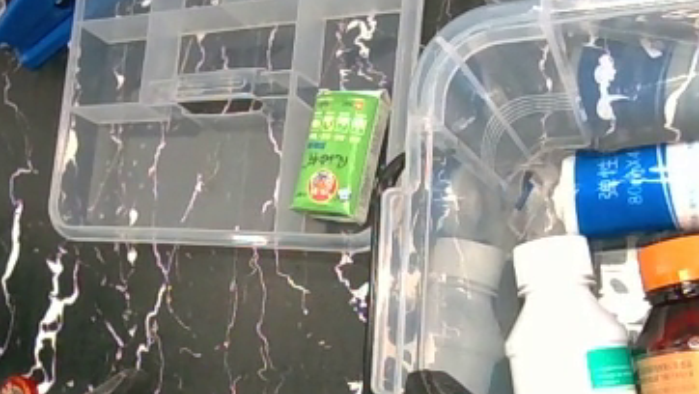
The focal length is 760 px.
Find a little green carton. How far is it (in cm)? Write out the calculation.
Pixel: (338, 153)
Edge pixels: (327, 220), (356, 92)
Size in pixels = sqrt((356 - 327)^2 + (220 - 92)^2) = 131 px
Actual size: about 5.9 cm
Distance = focal length * actual size / size in pixels = 760 * 5.9 / 131 = 34.2 cm
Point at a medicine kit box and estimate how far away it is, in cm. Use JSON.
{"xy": [418, 138], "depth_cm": 22.6}
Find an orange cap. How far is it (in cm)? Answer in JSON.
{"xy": [682, 261], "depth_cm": 26.6}
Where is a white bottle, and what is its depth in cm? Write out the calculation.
Pixel: (568, 348)
Edge pixels: (512, 384), (630, 362)
Size in pixels = sqrt((630 - 512)^2 + (384 - 362)^2) = 120 px
Actual size: about 4.2 cm
Distance = focal length * actual size / size in pixels = 760 * 4.2 / 120 = 26.6 cm
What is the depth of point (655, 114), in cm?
26.6
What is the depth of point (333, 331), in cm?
36.2
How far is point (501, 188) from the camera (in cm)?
30.0
